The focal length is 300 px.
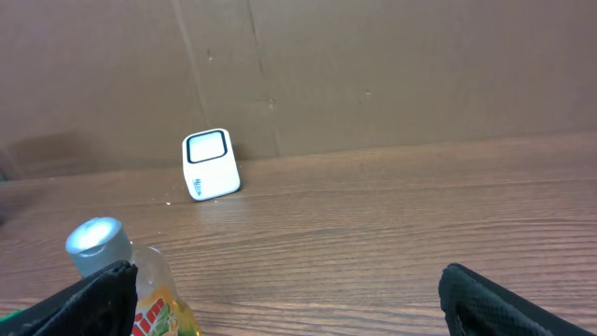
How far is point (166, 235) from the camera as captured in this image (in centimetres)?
45.9

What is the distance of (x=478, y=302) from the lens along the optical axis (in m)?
0.076

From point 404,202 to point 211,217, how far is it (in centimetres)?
29.9

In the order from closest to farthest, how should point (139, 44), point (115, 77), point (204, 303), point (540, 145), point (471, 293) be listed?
point (471, 293) < point (204, 303) < point (540, 145) < point (139, 44) < point (115, 77)

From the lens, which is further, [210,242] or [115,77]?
[115,77]

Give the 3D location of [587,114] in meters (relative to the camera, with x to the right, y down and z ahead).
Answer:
(0.518, -0.093, 0.533)

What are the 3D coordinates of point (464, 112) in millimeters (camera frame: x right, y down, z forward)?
(316, -102, 564)

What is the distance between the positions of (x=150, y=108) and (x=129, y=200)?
209mm

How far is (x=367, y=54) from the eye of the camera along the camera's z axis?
1.794ft

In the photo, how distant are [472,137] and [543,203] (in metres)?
0.220

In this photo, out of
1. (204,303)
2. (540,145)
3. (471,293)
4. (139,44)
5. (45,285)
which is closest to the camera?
(471,293)

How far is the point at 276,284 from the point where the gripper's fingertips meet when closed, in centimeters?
26.2

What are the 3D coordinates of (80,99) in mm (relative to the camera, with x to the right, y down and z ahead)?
(-492, -154, 684)

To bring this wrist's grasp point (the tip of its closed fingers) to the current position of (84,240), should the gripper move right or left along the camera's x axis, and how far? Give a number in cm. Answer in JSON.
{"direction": "left", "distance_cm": 12.7}

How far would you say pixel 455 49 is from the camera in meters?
0.520

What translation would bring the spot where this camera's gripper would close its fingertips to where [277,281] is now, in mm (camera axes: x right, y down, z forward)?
(-20, 94, 245)

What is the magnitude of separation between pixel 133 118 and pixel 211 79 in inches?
8.56

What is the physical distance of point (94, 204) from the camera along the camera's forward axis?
0.595 metres

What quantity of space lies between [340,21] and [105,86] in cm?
52.0

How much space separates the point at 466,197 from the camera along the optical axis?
425 mm

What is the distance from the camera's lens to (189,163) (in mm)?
530

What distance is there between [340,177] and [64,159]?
0.712m

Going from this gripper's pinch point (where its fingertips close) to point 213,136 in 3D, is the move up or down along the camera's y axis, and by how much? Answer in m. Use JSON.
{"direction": "up", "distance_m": 0.092}

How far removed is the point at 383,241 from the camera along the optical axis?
37.3cm

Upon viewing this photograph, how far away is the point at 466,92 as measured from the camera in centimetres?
54.9

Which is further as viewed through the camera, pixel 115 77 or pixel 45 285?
pixel 115 77

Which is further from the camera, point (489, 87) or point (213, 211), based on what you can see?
point (489, 87)
